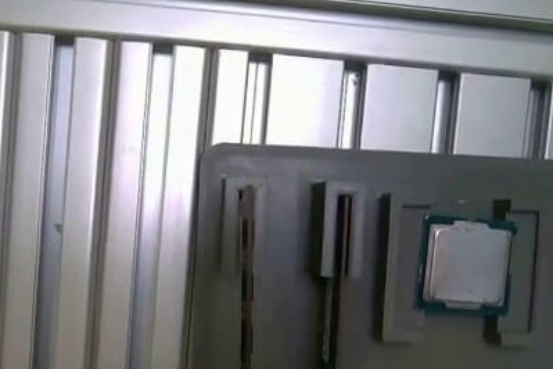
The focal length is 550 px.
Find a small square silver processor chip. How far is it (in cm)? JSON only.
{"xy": [466, 253], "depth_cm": 20.8}
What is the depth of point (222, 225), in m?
0.21
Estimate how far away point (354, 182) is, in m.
0.22
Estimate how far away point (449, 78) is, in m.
0.23
